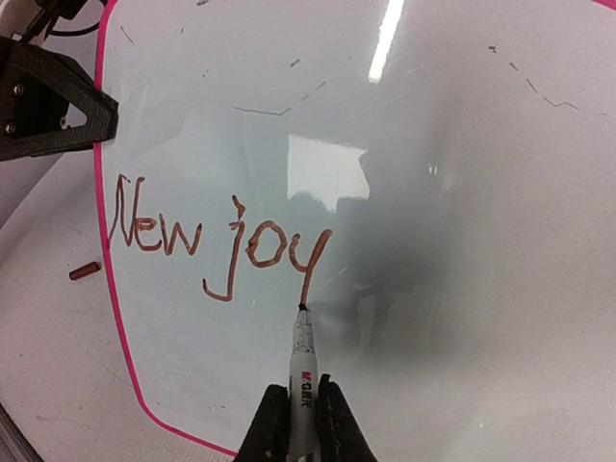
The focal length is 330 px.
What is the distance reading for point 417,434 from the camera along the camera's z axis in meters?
0.15

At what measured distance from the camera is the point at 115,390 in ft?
0.85

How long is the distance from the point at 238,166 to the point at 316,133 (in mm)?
36

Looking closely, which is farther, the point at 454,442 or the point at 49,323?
the point at 49,323

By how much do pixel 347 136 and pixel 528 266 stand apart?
0.09 metres

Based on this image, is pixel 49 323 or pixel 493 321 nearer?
pixel 493 321

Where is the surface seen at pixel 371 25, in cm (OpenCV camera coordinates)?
(2.6, -7.8, 10.6)

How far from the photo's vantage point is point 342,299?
0.463ft

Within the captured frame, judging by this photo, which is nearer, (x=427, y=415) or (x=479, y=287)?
(x=479, y=287)

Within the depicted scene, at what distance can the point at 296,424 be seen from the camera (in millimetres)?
75

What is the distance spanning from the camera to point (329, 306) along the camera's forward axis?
143 mm

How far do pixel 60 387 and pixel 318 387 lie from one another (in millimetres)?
333

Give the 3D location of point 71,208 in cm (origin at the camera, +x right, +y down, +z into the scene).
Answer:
(-34.2, -3.7, 41.4)

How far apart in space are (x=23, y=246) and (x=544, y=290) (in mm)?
593

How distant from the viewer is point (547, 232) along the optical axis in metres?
0.11

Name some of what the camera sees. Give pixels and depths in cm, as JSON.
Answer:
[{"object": "whiteboard", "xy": [500, 192], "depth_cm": 11.1}, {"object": "marker", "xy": [303, 361], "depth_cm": 10.7}]

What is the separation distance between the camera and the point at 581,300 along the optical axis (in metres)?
0.11

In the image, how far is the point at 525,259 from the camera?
0.376ft
